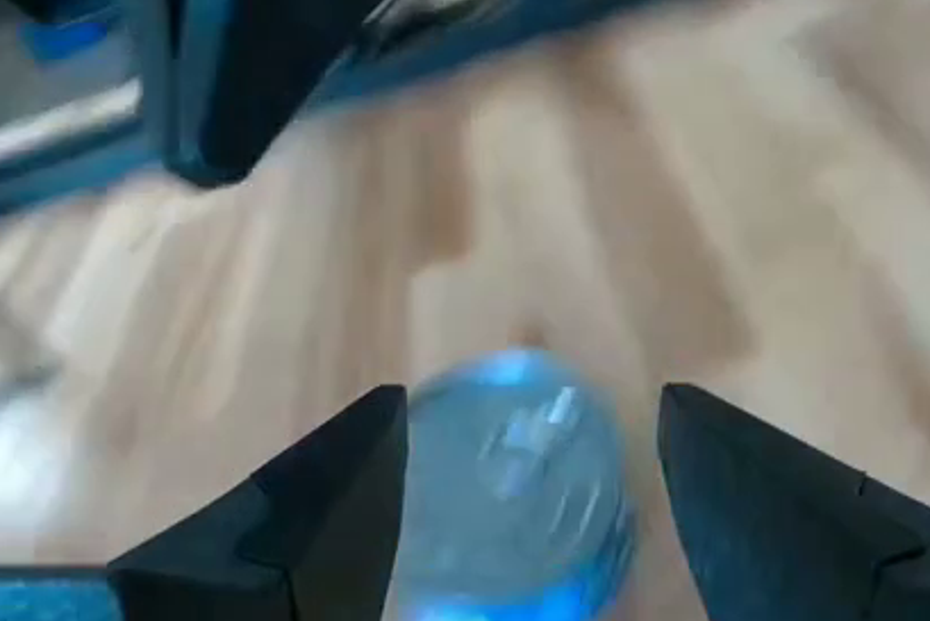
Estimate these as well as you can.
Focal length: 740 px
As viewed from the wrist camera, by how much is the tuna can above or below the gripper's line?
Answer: down: 8.2 centimeters
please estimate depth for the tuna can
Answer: roughly 20.1 centimeters
